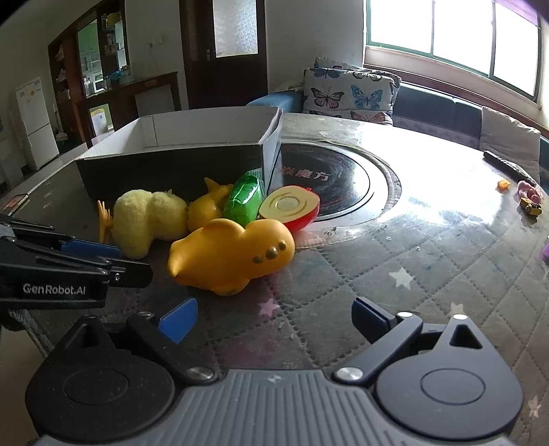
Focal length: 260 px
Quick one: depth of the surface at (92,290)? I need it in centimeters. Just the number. 9.9
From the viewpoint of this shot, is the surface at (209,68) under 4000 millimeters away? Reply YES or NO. YES
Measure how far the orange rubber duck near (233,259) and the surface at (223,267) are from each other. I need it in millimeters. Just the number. 9
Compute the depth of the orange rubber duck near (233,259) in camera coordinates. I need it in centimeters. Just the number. 17.1
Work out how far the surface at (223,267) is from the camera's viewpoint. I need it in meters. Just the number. 0.171
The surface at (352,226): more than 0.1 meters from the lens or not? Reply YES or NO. YES
